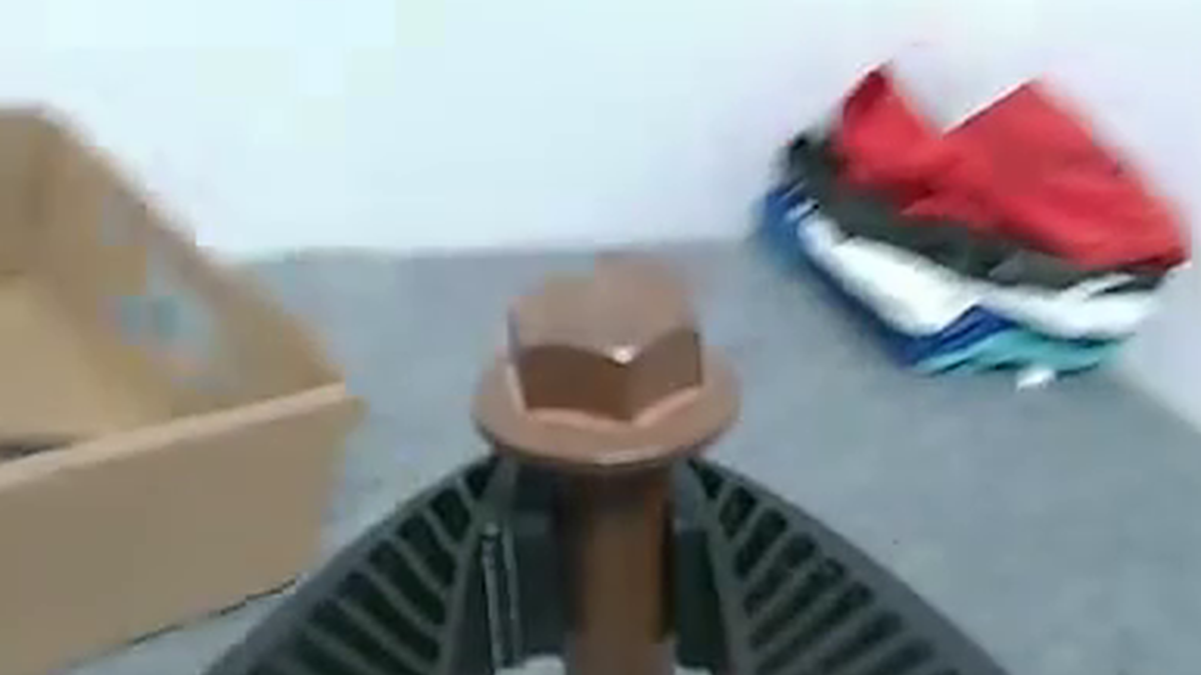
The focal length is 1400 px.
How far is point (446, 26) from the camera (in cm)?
58.8
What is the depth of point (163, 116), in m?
0.530
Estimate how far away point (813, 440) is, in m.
0.596
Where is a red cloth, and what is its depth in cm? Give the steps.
Position in the image: (1022, 169)
Edge pixels: (845, 108), (1167, 205)
Apparent size = √((1167 − 845)² + (205 − 108)²) = 336 px
True size ≈ 17.8 cm
Distance from the camera = focal length × true size / apparent size = 1400 × 17.8 / 336 = 74.2 cm
